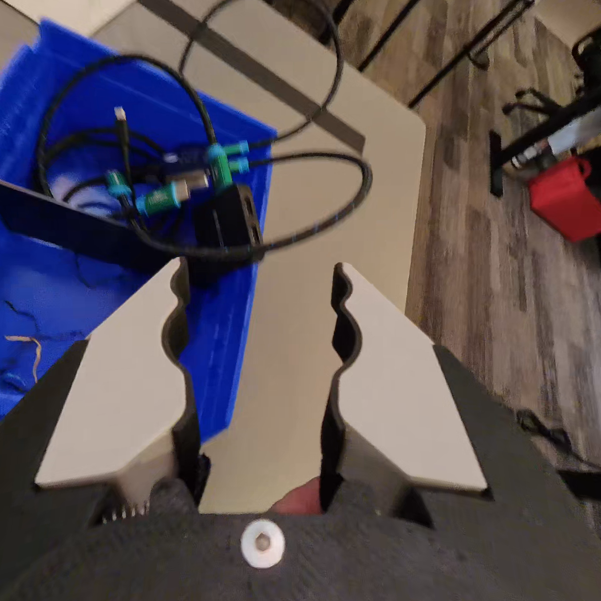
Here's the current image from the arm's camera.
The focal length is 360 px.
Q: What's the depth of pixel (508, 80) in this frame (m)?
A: 2.986
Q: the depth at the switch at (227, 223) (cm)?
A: 25.9
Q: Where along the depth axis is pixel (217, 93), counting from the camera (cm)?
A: 46.7
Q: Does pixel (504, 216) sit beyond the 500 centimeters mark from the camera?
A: No.
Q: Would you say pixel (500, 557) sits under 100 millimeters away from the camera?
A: Yes.
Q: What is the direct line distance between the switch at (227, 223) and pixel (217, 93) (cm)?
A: 30.8
